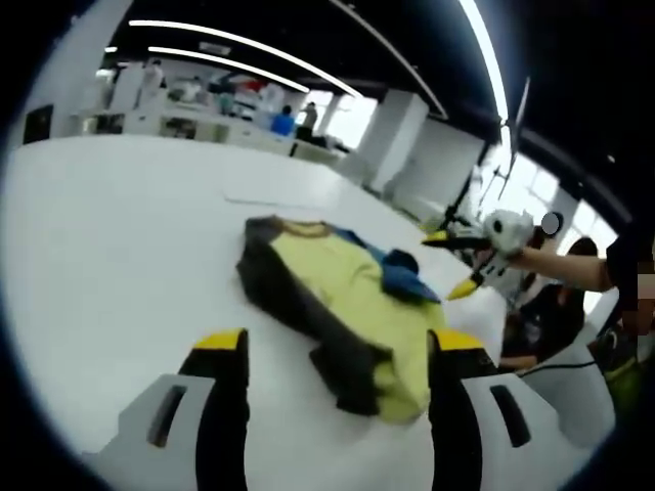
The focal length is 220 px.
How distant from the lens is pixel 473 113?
318.4 cm

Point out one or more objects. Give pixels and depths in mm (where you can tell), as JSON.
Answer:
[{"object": "blue fabric", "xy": [405, 277], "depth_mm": 355}, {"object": "white table", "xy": [113, 235]}]

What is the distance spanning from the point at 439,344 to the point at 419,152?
5.34 meters

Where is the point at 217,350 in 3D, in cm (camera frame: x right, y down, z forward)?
(-5.4, 5.0, 7.9)

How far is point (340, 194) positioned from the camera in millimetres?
801

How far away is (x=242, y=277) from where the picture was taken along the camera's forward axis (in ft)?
0.75

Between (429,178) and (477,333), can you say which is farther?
(429,178)

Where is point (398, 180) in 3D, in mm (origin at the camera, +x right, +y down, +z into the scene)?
(1444, -1373, 4759)

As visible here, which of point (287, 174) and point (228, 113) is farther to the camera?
point (228, 113)

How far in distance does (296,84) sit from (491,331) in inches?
280.09

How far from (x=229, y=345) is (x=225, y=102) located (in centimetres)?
614.1

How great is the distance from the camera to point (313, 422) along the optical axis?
131 mm

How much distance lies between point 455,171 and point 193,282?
500.5 centimetres

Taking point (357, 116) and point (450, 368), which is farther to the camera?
point (357, 116)

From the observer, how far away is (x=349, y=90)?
15.764 feet

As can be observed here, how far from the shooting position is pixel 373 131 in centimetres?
422.3

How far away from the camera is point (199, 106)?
357.8cm

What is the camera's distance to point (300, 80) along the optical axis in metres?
5.17
